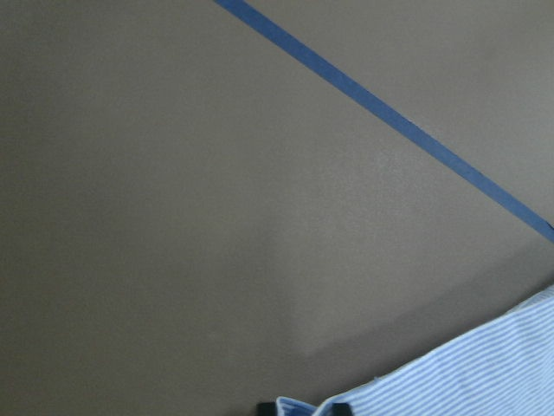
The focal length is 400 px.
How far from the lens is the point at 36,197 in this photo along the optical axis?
0.15 meters

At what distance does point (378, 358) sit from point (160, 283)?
10.8cm

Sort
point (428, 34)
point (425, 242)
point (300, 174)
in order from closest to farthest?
point (300, 174), point (425, 242), point (428, 34)

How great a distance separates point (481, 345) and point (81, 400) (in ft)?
0.64

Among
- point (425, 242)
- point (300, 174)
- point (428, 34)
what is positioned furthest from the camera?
point (428, 34)

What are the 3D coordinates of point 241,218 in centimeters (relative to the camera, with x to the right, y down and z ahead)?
(-1.6, 0.4, 17.7)

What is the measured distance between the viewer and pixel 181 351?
6.24 inches

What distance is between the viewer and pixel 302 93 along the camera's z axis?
201mm

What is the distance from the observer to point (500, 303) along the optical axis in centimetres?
23.2

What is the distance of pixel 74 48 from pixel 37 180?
0.192 feet

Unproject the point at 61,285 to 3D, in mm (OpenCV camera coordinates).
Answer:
(-80, 28, 150)

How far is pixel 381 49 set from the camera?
0.743 ft

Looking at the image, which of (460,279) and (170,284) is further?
(460,279)

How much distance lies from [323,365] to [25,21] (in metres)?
0.19

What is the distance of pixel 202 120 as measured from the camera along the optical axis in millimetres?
179

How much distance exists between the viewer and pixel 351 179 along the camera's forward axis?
202 mm

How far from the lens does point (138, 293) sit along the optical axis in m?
0.16

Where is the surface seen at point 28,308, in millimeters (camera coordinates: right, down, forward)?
(-88, 35, 142)

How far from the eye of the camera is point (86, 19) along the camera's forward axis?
17.0 centimetres

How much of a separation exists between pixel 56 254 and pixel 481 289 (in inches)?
8.41

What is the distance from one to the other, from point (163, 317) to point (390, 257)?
0.376ft

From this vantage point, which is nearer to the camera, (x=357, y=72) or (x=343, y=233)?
(x=343, y=233)
